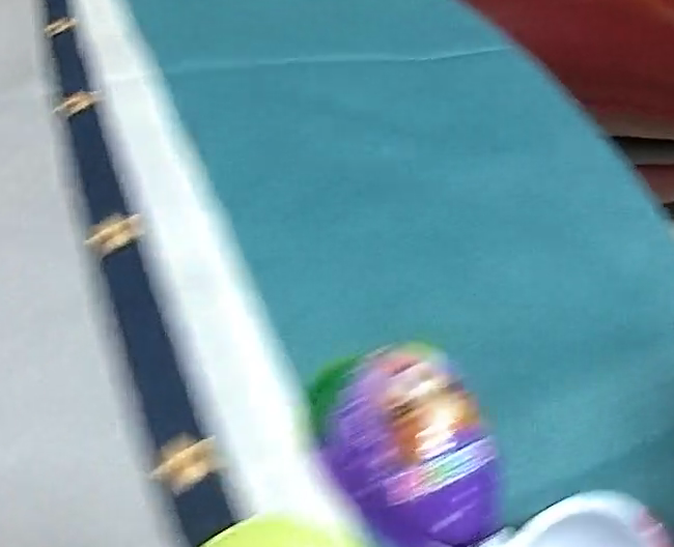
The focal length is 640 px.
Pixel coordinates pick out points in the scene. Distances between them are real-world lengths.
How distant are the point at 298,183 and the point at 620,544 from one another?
0.172m

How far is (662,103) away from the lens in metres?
0.743

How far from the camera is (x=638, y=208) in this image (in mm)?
283

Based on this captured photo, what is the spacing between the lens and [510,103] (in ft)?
1.049

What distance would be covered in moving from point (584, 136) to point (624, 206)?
50mm

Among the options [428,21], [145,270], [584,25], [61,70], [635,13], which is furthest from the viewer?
[635,13]

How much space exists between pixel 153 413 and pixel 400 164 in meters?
0.152

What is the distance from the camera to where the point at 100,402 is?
0.558 feet

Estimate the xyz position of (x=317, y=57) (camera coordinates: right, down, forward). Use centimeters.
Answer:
(-0.9, -11.4, 32.0)

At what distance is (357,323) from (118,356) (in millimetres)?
76

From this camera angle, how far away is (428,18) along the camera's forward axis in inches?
14.71

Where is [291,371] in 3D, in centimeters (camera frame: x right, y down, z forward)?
(-1.4, 2.9, 19.0)

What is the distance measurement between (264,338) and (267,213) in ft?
0.184

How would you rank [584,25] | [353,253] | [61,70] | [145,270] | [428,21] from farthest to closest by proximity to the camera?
[584,25] > [428,21] > [61,70] > [353,253] > [145,270]

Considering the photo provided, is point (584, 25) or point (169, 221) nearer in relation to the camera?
point (169, 221)

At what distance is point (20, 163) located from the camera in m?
0.231

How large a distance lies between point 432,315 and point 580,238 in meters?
0.090

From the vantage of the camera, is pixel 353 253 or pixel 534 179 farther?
pixel 534 179

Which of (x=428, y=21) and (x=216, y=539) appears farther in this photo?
(x=428, y=21)

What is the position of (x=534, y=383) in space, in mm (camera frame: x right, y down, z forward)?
(67, 35, 206)

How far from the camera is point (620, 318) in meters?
0.236

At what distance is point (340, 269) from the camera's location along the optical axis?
0.726 ft

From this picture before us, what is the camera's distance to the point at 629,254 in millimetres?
262
